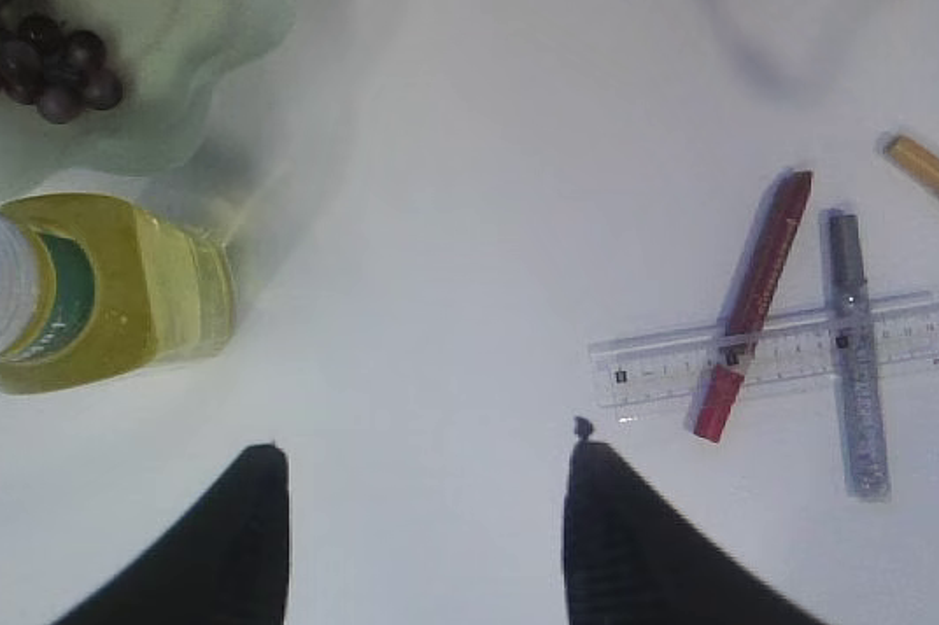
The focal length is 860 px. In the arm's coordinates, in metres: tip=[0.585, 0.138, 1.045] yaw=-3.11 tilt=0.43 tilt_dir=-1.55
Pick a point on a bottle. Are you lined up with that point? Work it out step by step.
Bottle: at (51, 291)
Where the gripper would land: (412, 384)
Gap right in the picture ≈ -0.096 m
Gap up in the picture ≈ 0.034 m
Picture right, in the arm's axes = (cos(yaw), sin(yaw)) = (cos(-3.11), sin(-3.11)) = (-1.000, -0.032)
Picture up, in the arm's axes = (-sin(yaw), cos(yaw)) = (0.032, -1.000)
Move = gap right × picture right + gap up × picture up = -0.096 × (-1.000, -0.032) + 0.034 × (0.032, -1.000) = (0.097, -0.031) m
Target = tip + move = (0.585, 0.138) + (0.097, -0.031) = (0.682, 0.107) m
Distance to move = √(0.097² + (-0.031)²) = 0.102 m
Lined up (within 0.02 m)? 0.102 ≥ 0.02, so no
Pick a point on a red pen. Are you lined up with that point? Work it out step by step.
Red pen: at (787, 207)
Where the gripper would land: (412, 384)
Gap right in the picture ≈ 0.172 m
Gap up in the picture ≈ 0.085 m
Picture right, in the arm's axes = (cos(yaw), sin(yaw)) = (cos(-3.11), sin(-3.11)) = (-1.000, -0.032)
Picture up, in the arm's axes = (-sin(yaw), cos(yaw)) = (0.032, -1.000)
Move = gap right × picture right + gap up × picture up = 0.172 × (-1.000, -0.032) + 0.085 × (0.032, -1.000) = (-0.169, -0.091) m
Target = tip + move = (0.585, 0.138) + (-0.169, -0.091) = (0.416, 0.047) m
Distance to move = √((-0.169)² + (-0.091)²) = 0.192 m
Lined up (within 0.02 m)? 0.192 ≥ 0.02, so no
